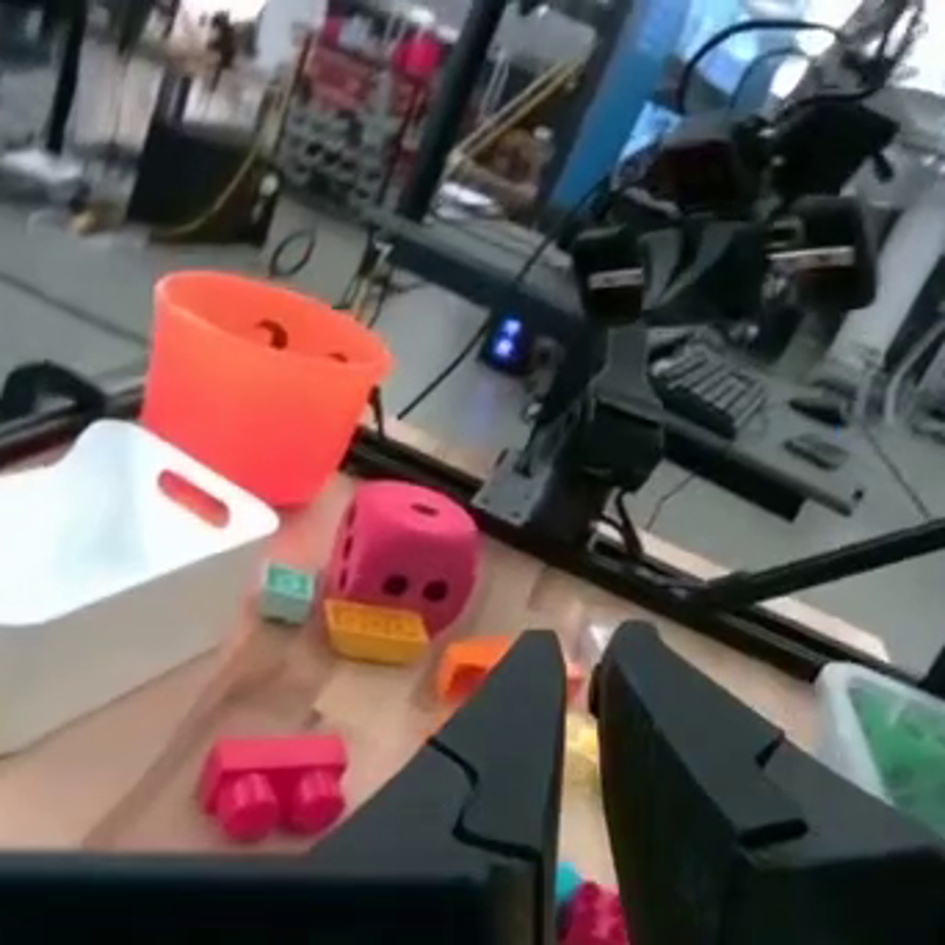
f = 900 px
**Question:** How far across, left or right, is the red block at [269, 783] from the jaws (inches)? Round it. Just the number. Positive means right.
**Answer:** -4

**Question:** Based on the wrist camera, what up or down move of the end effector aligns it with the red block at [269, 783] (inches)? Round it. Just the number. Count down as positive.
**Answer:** 8

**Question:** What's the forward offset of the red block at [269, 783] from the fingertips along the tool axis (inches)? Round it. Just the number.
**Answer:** 10

